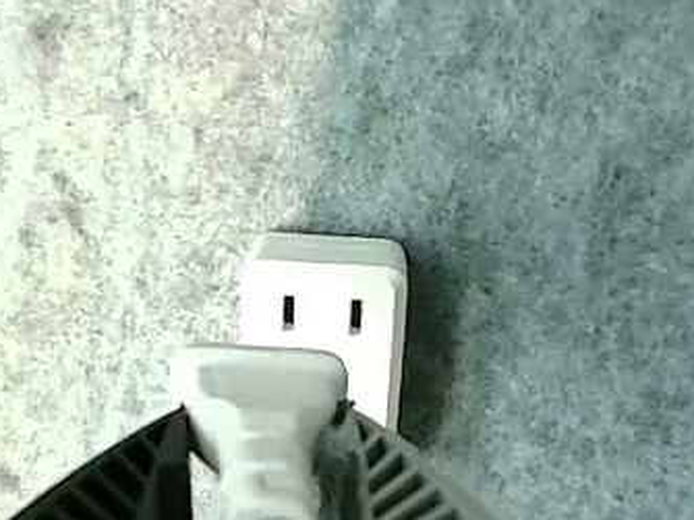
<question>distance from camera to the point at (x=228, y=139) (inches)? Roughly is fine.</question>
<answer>7 in</answer>
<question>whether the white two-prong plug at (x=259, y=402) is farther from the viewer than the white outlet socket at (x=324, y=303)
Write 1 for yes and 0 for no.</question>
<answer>0</answer>
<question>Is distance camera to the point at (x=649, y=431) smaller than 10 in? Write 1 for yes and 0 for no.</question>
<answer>1</answer>
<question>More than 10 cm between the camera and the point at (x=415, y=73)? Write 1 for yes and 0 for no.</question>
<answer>1</answer>
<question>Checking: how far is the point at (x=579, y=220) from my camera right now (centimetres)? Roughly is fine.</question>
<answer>18 cm</answer>
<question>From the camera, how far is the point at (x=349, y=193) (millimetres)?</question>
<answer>184 mm</answer>
